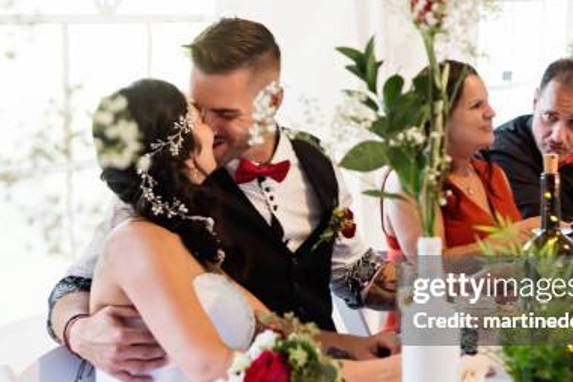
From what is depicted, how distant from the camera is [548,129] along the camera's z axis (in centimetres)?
378

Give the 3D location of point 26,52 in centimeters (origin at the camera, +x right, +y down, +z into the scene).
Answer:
(-73, -39, 347)

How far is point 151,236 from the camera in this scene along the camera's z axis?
2.32 meters

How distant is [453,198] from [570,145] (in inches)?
26.9

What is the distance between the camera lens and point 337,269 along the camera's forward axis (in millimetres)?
3099

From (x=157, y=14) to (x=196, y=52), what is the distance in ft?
4.01

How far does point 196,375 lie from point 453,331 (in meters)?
0.59

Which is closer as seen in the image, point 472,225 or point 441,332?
point 441,332

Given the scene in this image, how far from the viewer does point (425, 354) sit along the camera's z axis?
1759 mm

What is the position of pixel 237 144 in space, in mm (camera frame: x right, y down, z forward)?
(-110, -105, 2755)

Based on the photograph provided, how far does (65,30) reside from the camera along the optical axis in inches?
144

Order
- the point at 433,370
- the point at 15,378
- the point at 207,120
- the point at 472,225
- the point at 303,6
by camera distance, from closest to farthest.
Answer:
the point at 433,370 < the point at 15,378 < the point at 207,120 < the point at 472,225 < the point at 303,6

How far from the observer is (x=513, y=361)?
1.62m

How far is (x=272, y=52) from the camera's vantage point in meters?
2.89

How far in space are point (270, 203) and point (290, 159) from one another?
6.7 inches

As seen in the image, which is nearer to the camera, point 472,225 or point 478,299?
point 478,299

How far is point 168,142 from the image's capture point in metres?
2.37

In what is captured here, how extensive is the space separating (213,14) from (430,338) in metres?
2.57

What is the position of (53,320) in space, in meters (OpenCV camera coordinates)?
(-0.49, 0.27, 2.60)

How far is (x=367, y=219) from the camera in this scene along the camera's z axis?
4592 millimetres

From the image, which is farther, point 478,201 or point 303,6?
point 303,6

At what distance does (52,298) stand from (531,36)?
15.2ft

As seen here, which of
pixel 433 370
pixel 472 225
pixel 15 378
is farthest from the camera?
pixel 472 225
